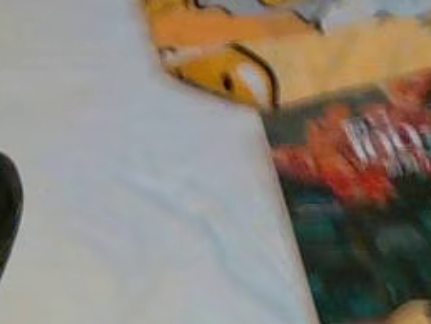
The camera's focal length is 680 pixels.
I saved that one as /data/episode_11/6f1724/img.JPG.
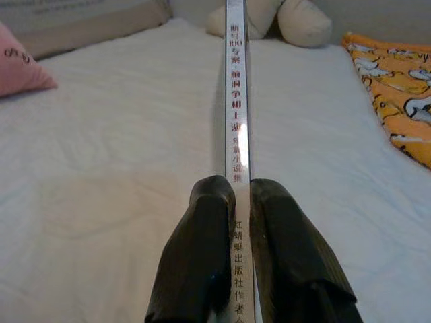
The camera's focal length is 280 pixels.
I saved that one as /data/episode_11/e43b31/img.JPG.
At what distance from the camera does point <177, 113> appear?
~52.4 centimetres.
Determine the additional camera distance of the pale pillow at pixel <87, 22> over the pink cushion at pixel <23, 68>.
~31.9 centimetres.
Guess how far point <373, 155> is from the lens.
~45.3 centimetres.
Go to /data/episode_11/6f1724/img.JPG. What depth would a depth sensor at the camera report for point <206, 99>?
~55.4 centimetres.
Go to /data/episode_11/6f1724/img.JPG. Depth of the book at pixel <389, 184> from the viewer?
~42.7 centimetres.
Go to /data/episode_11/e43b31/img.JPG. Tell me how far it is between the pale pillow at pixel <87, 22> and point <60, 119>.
~51.9 centimetres.
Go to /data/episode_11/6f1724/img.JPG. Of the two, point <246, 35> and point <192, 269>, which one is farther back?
Point <246, 35>.
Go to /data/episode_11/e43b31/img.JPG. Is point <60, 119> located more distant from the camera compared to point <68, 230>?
Yes.
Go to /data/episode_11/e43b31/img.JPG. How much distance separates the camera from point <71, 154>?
~39.7 centimetres.
